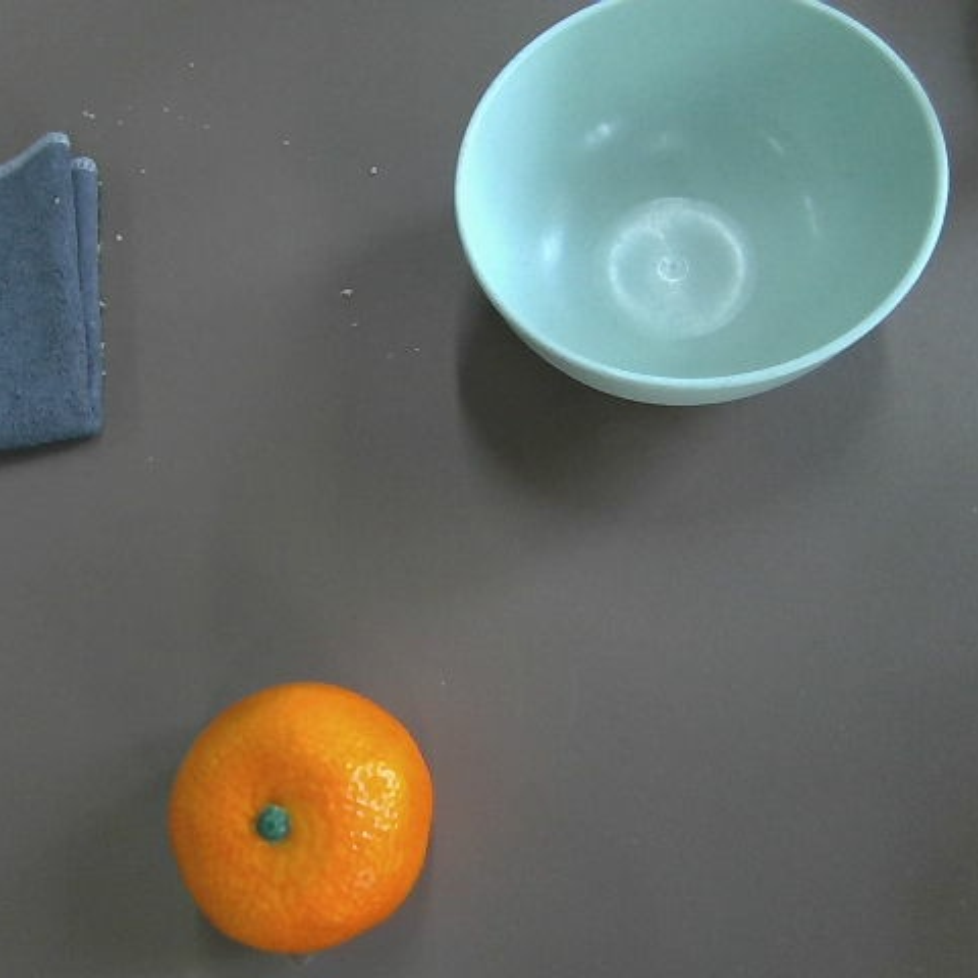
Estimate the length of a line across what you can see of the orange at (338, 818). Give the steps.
Real span ≈ 6.9 cm
Endpoints: (170, 818), (430, 818)
Apparent span = 430 - 170 = 260 px
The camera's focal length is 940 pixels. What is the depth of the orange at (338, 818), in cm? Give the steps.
Distance = focal length × real span / apparent span = 940 × 6.9 / 260 = 24.9 cm
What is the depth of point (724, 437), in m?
0.30
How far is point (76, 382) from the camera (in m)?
0.34
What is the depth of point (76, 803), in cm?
30.7
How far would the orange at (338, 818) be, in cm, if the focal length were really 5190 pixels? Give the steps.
Distance = focal length × real span / apparent span = 5190 × 6.9 / 260 = 137.7 cm
